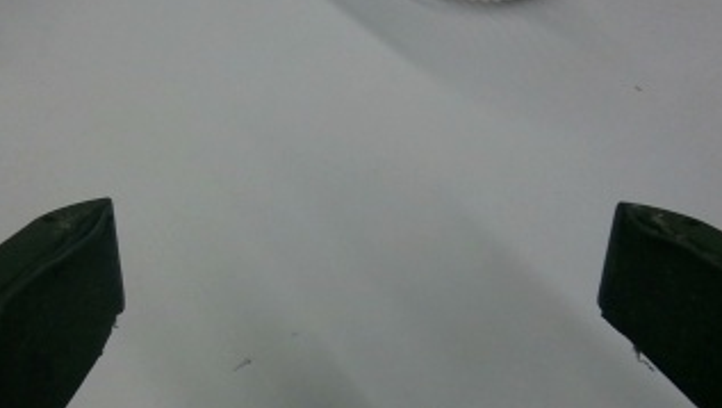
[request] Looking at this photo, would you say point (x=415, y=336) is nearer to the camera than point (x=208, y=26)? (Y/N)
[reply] Y
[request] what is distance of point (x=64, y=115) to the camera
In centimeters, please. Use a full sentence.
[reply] The distance from the camera to point (x=64, y=115) is 21.3 cm.
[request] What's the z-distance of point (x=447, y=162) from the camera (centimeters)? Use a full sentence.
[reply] Point (x=447, y=162) sits 21.2 cm from the camera.
